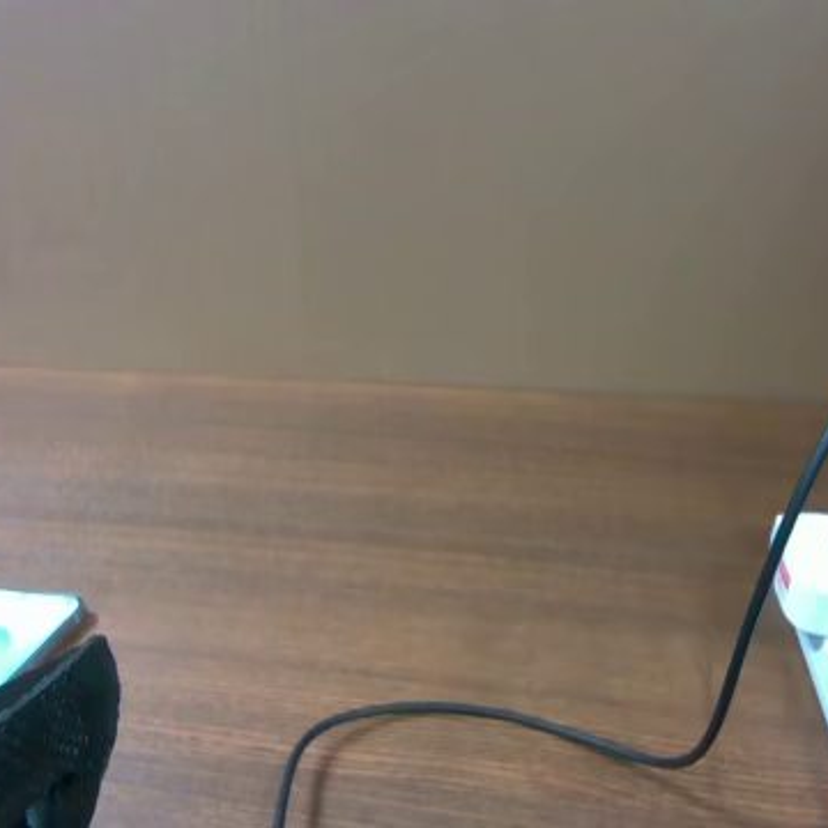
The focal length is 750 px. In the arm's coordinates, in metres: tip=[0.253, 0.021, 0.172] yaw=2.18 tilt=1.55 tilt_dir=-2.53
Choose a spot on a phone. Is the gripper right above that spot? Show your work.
Phone: pixel (3, 629)
Spot straight below the gripper: below the picture
Error right in the picture ≈ -0.233 m
Error up in the picture ≈ 0.206 m
Picture right, in the arm's axes = (cos(yaw), sin(yaw)) = (cos(2.18), sin(2.18)) = (-0.572, 0.820)
Picture up, in the arm's axes = (-sin(yaw), cos(yaw)) = (-0.820, -0.572)
Move = error right × picture right + error up × picture up = -0.233 × (-0.572, 0.820) + 0.206 × (-0.820, -0.572) = (-0.036, -0.309) m
Target = tip + move = (0.253, 0.021) + (-0.036, -0.309) = (0.217, -0.288) m
Distance to move = √((-0.036)² + (-0.309)²) = 0.311 m
Lined up (within 0.02 m)? 0.311 ≥ 0.02, so no
